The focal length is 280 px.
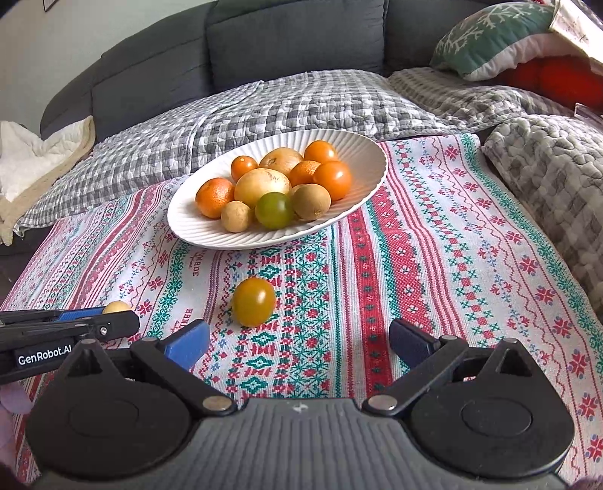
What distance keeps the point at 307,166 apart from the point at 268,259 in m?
0.09

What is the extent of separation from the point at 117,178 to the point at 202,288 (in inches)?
13.56

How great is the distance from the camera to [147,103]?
791mm

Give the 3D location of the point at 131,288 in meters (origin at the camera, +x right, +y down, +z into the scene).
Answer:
(-0.159, 0.031, 0.231)

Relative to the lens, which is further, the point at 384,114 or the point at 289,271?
the point at 384,114

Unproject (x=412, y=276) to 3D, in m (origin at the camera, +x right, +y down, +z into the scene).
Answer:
(0.074, 0.014, 0.174)

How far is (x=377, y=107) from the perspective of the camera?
330 millimetres

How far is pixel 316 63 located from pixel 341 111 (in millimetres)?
479

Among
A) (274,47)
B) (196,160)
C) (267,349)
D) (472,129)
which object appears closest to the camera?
(267,349)

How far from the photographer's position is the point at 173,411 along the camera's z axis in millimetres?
49

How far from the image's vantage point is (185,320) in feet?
0.65

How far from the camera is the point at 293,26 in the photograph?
61.2 centimetres

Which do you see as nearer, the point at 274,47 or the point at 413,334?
the point at 413,334

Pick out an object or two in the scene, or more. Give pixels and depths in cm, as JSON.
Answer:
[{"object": "orange-yellow tomato", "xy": [253, 302], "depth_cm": 17.2}, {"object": "white ribbed plate", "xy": [362, 151], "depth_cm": 25.8}]

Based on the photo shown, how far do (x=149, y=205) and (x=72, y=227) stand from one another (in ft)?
0.71

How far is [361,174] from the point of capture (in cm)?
23.6

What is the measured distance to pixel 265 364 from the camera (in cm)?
15.8

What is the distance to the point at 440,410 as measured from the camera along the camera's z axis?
49mm
